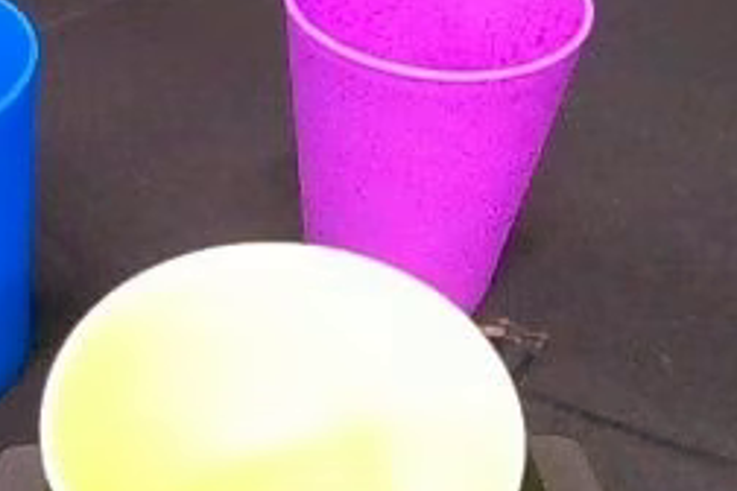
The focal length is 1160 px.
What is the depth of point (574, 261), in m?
0.294
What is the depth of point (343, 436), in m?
0.188
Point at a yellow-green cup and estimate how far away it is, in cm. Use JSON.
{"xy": [285, 431], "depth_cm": 19.0}
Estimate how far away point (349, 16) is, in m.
0.273
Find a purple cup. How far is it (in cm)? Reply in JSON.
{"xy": [434, 33], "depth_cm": 28.0}
